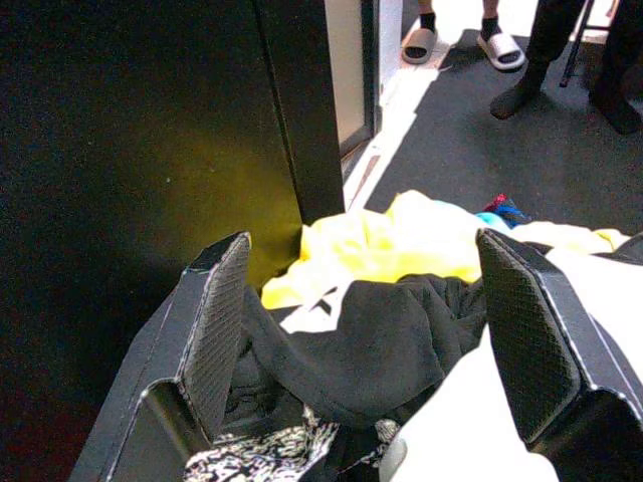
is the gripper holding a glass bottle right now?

no, there's no bottle between the jaws.

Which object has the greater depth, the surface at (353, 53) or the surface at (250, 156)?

surface at (353, 53)

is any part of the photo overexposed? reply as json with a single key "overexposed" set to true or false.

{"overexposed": true}

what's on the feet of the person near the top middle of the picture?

they're wearing light-colored slide sandals.

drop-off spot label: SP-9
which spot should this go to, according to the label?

it should go to SP-9.

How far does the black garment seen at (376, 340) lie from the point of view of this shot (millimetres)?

206

